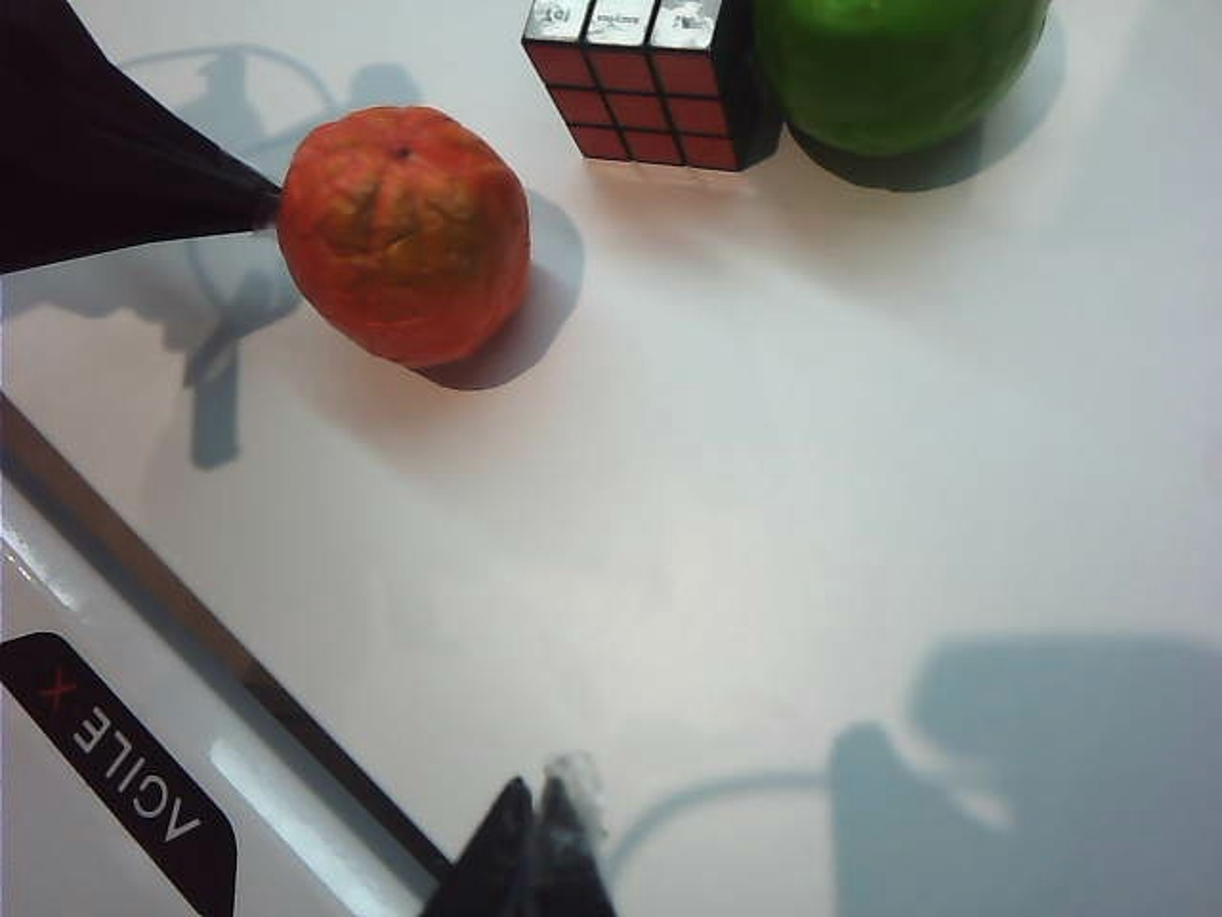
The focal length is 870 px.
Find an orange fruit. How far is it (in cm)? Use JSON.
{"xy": [405, 230], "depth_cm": 23.2}
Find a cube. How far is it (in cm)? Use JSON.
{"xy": [650, 86], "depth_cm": 25.1}
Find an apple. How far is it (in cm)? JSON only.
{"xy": [898, 65], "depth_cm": 21.4}
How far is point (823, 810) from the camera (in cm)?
23.3
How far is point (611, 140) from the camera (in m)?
0.28
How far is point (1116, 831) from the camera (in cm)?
21.5
